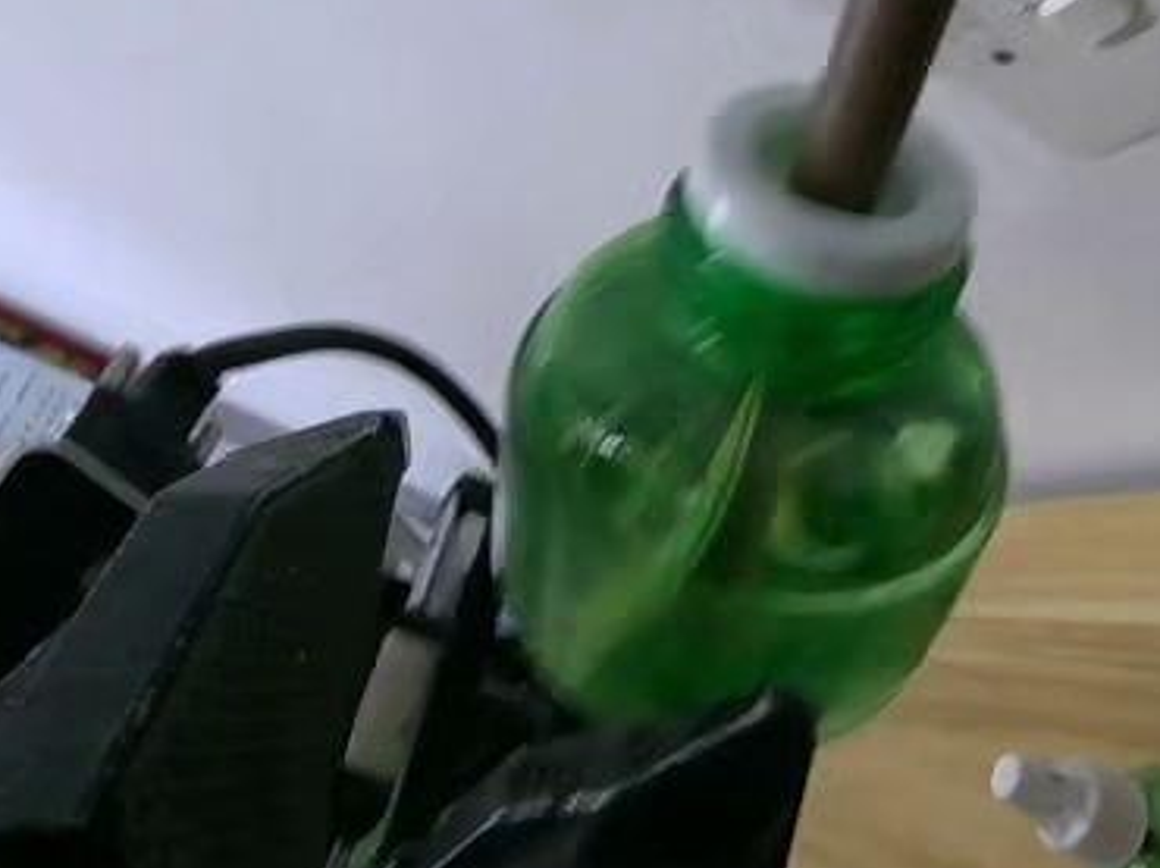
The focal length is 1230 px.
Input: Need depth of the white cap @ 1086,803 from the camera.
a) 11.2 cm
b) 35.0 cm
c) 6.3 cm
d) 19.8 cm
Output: b
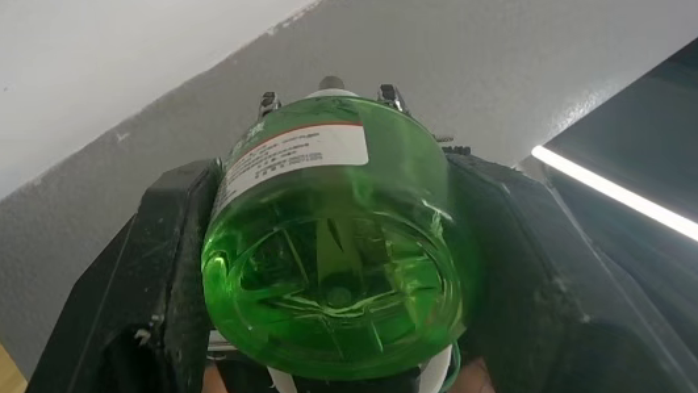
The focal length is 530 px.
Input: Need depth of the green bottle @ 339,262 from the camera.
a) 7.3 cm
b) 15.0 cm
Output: a
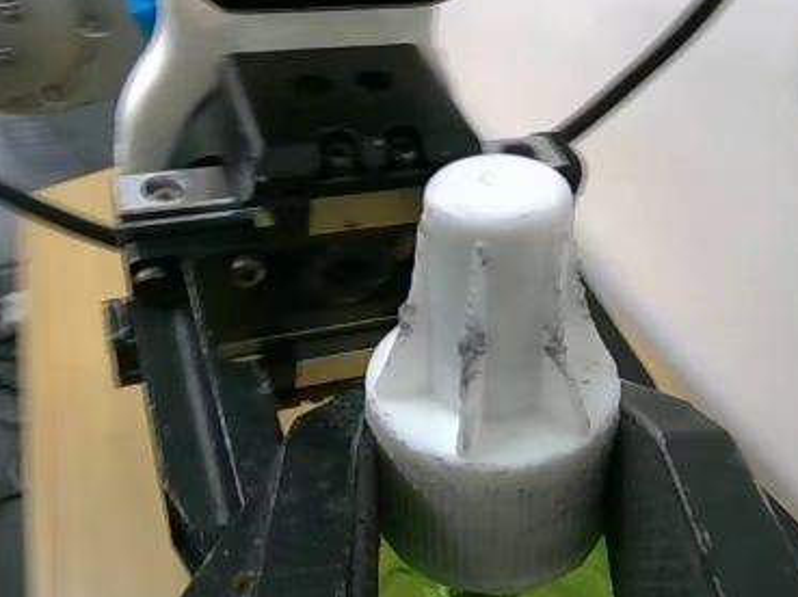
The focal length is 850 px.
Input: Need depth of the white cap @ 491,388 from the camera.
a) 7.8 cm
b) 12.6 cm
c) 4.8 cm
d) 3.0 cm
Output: a
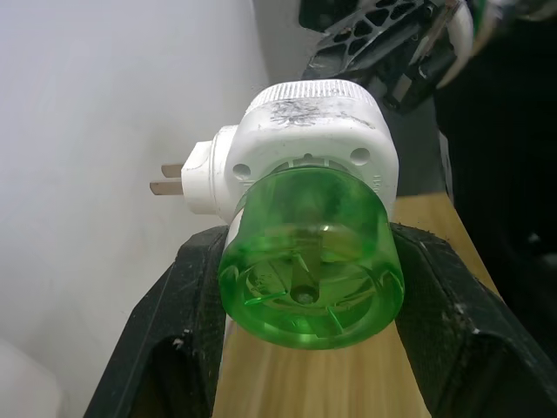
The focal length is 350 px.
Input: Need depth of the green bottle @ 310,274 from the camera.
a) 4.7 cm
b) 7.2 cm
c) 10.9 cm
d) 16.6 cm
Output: b
